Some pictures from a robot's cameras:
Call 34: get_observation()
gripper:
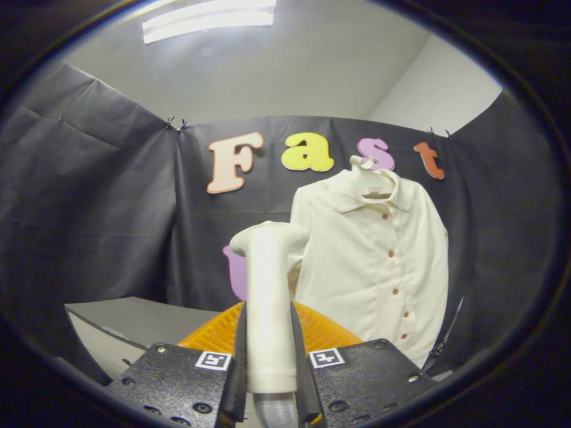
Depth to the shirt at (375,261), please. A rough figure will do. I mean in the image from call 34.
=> 391 mm
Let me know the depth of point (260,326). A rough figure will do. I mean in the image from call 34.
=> 102 mm
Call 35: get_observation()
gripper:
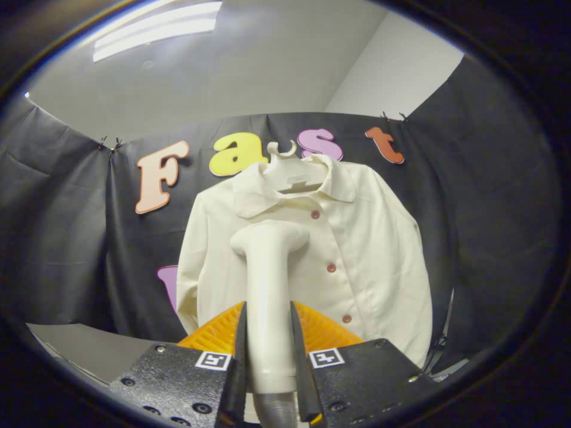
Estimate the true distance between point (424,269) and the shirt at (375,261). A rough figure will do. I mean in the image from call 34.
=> 158 mm
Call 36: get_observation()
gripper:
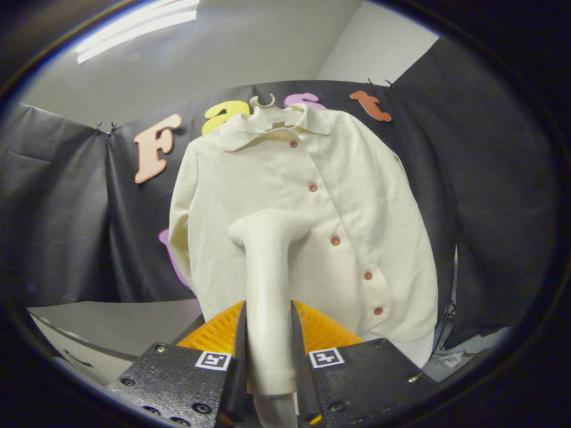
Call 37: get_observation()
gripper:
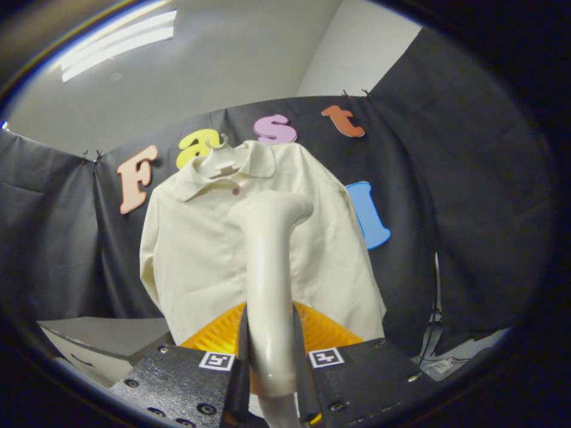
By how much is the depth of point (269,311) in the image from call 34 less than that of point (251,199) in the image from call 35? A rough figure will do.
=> 209 mm
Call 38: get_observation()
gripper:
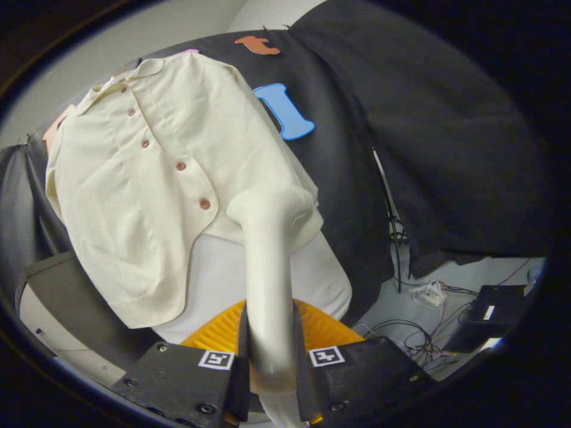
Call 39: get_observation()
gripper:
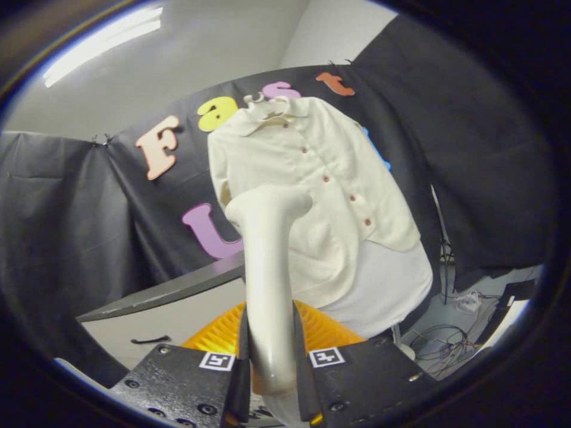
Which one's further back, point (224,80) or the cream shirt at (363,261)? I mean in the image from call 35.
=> point (224,80)
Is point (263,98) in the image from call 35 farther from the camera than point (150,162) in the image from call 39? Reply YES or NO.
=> YES
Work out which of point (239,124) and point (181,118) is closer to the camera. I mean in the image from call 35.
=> point (239,124)
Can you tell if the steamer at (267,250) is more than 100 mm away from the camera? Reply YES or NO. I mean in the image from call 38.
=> YES
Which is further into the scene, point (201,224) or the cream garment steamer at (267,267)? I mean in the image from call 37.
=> point (201,224)
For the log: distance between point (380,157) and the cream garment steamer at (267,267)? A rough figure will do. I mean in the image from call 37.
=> 952 mm
